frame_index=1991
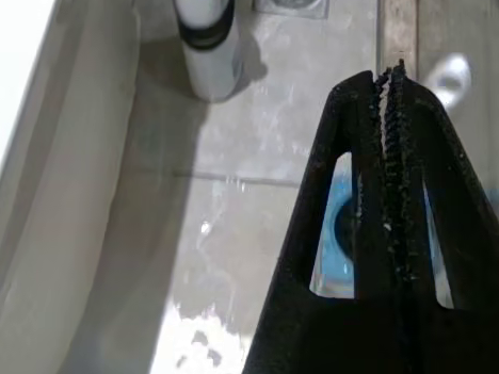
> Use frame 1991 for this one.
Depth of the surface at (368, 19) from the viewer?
900 millimeters
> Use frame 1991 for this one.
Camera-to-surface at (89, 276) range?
776 millimeters
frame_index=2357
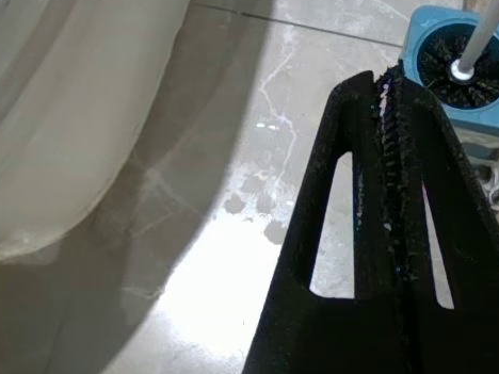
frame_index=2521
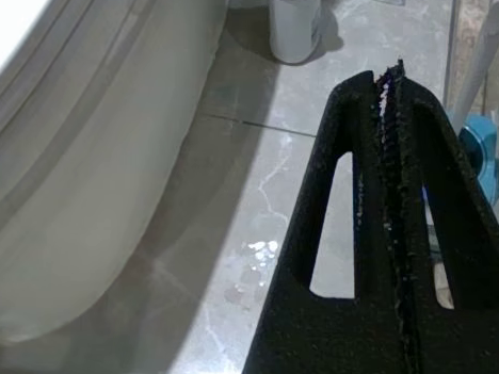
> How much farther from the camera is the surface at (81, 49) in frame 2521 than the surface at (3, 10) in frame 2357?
105 millimeters
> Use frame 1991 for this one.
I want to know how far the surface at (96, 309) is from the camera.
786 millimeters
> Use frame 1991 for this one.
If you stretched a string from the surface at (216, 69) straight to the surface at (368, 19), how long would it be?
246 millimeters
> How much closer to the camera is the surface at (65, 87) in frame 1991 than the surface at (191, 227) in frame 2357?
223 millimeters
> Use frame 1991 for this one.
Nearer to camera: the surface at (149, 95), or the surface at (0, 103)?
the surface at (0, 103)
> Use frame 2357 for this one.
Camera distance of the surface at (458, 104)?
548 millimeters
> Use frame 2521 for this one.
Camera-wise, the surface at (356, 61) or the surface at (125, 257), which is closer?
the surface at (125, 257)
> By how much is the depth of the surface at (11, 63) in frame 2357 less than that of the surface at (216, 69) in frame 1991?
410 millimeters
